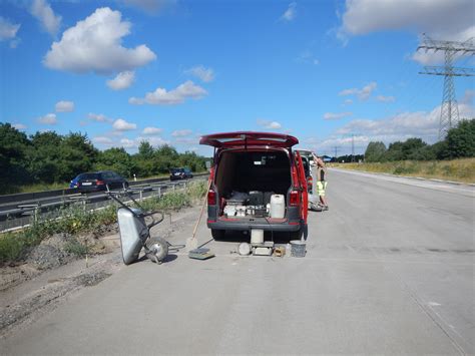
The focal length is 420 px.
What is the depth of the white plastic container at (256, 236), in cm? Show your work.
Endpoints: (257, 228), (257, 244)
Physical span ≈ 29.9 cm
Apparent span = 244 − 228 = 16 px
Distance from the camera = focal length × physical span / apparent span = 420 × 29.9 / 16 = 784.9 cm
